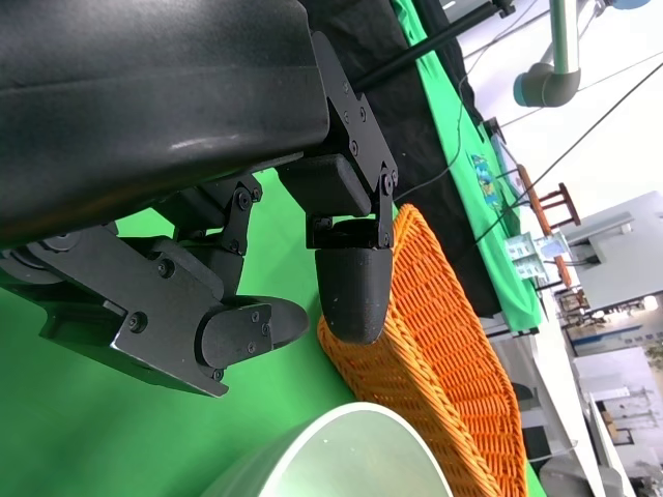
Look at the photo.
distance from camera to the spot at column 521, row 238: 0.929 m.
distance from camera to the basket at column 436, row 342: 0.468 m.
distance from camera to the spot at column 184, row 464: 0.213 m.
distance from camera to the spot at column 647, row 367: 5.328 m.
